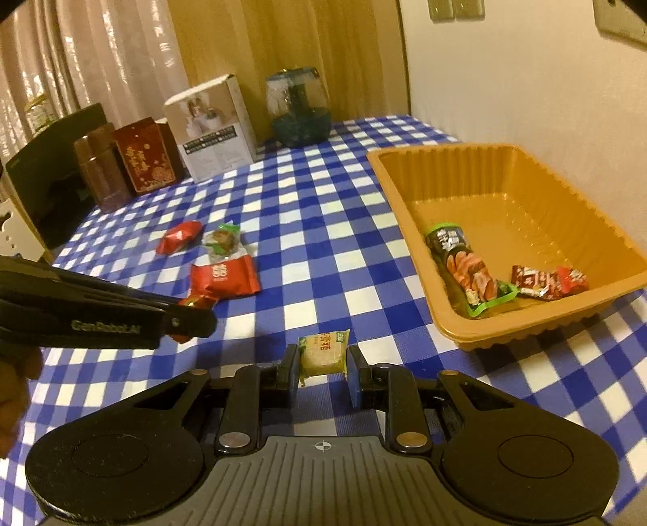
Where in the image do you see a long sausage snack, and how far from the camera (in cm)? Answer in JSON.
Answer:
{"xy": [465, 271], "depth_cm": 21.8}

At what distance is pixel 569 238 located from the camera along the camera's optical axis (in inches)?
9.09

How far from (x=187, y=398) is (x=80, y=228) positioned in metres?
0.73

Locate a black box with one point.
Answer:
[52,174]

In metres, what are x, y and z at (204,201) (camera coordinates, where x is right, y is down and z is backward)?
(-0.201, -0.134, -0.481)

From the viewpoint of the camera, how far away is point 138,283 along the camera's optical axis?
0.35m

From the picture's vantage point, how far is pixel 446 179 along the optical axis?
33.9 cm

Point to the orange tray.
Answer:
(408, 202)

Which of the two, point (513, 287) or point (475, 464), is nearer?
point (475, 464)

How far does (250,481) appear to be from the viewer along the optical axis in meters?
0.04

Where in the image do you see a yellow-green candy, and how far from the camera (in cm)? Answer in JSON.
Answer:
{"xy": [323, 352], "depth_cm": 13.9}

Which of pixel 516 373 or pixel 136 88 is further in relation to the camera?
pixel 136 88

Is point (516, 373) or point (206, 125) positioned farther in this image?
point (206, 125)

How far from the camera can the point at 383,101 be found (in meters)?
0.64

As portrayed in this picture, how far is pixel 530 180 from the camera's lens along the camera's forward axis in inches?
11.33

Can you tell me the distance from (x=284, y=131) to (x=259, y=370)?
22.35 inches

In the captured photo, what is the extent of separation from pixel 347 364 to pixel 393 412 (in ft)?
0.19

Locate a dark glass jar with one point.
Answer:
(299,109)

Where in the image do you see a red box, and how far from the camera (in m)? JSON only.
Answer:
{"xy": [145, 158], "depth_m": 0.526}

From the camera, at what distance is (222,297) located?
285mm

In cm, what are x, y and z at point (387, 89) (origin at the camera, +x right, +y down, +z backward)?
(16.0, -46.1, -61.8)

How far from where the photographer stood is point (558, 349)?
17.7 cm

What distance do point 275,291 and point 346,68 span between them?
583mm
